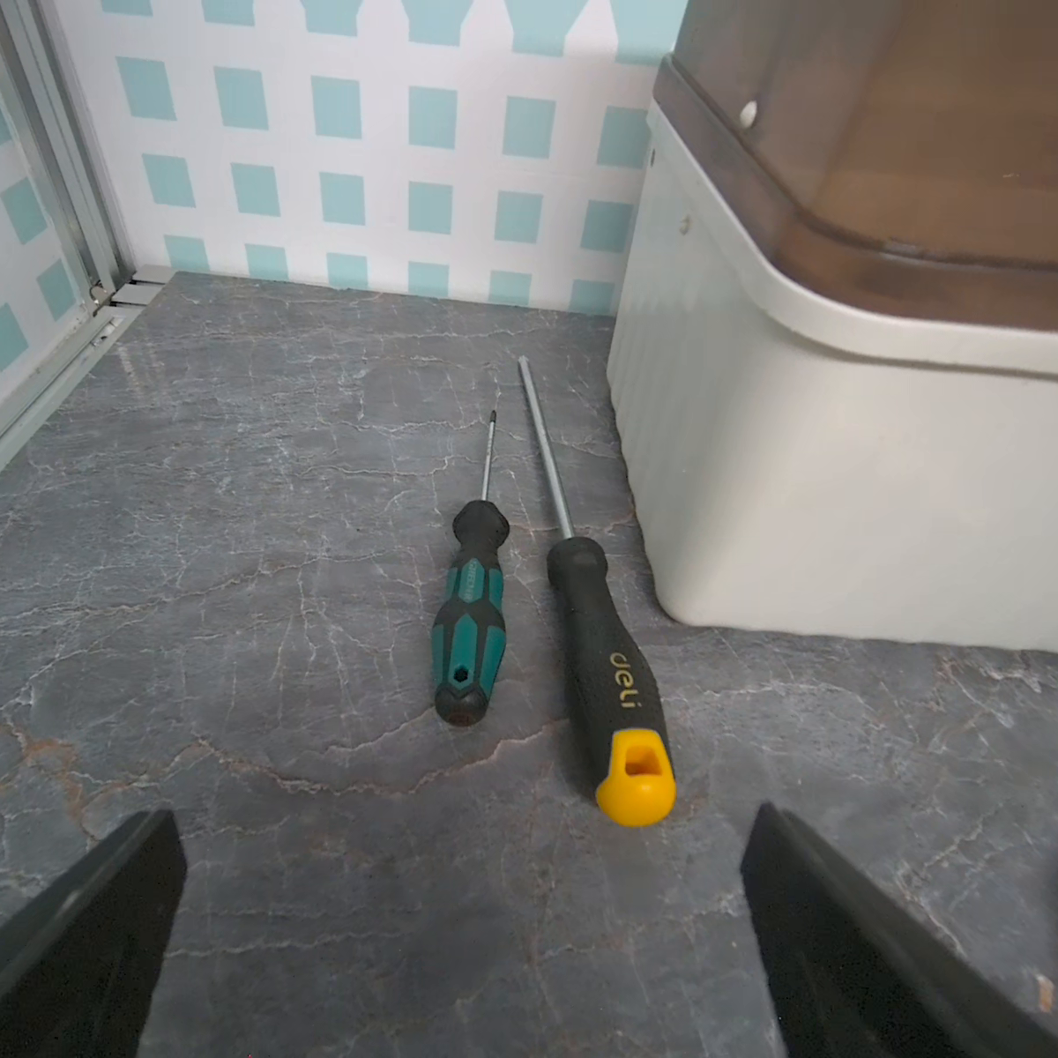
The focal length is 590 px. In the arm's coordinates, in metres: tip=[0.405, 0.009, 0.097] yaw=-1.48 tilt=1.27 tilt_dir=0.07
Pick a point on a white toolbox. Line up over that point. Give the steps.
White toolbox: at (931, 477)
Going straight down, the gripper lands at: (434, 974)
Error right in the picture ≈ 0.131 m
Error up in the picture ≈ 0.091 m
Picture right, in the arm's axes = (cos(yaw), sin(yaw)) = (cos(-1.48), sin(-1.48)) = (0.091, -0.996)
Picture up, in the arm's axes = (-sin(yaw), cos(yaw)) = (0.996, 0.091)
Move = error right × picture right + error up × picture up = 0.131 × (0.091, -0.996) + 0.091 × (0.996, 0.091) = (0.103, -0.122) m
Target = tip + move = (0.405, 0.009) + (0.103, -0.122) = (0.508, -0.113) m
Distance to move = √(0.103² + (-0.122)²) = 0.160 m
Lined up before the move (within 0.02 m)? 0.160 ≥ 0.02, so no
